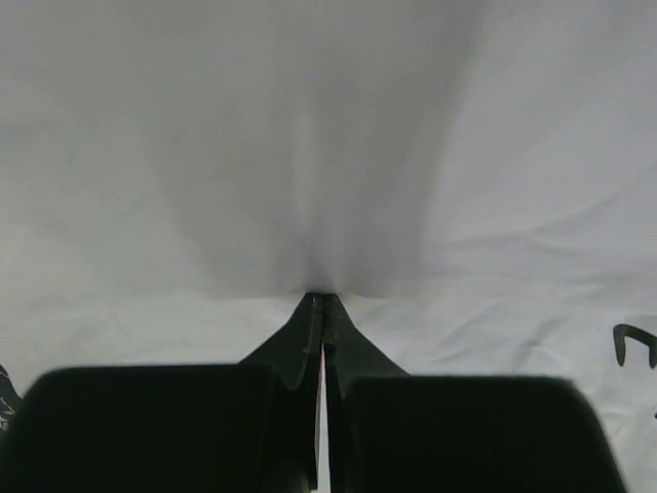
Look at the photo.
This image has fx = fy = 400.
1. For the spot at pixel [25, 264] and the spot at pixel [222, 151], which is farther from the camera?
a: the spot at pixel [222, 151]
b: the spot at pixel [25, 264]
b
2. In three-dimensional space, how far apart are the spot at pixel [550, 110] and the spot at pixel [25, 264]?
a: 9.1 centimeters
b: 17.7 centimeters
c: 68.1 centimeters
d: 34.8 centimeters
b
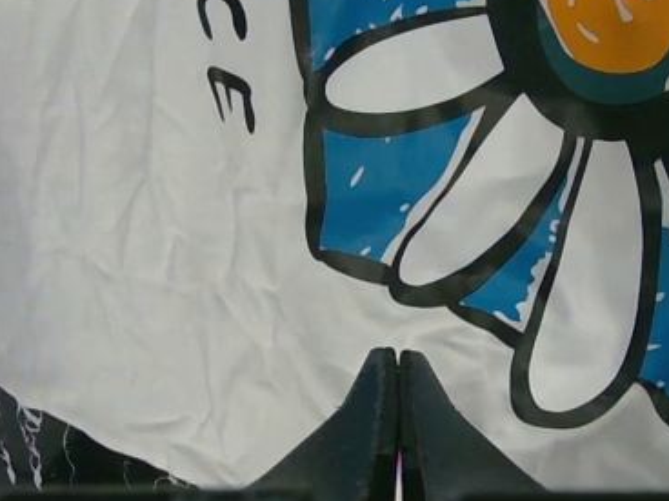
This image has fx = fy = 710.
3. For the spot at pixel [417, 220] and the spot at pixel [548, 62], which is farther from the camera?
a: the spot at pixel [548, 62]
b: the spot at pixel [417, 220]
b
4. In three-dimensional space, how far apart are the spot at pixel [664, 189] and the spot at pixel [664, 416]?
a: 6.6 centimeters
b: 14.2 centimeters
a
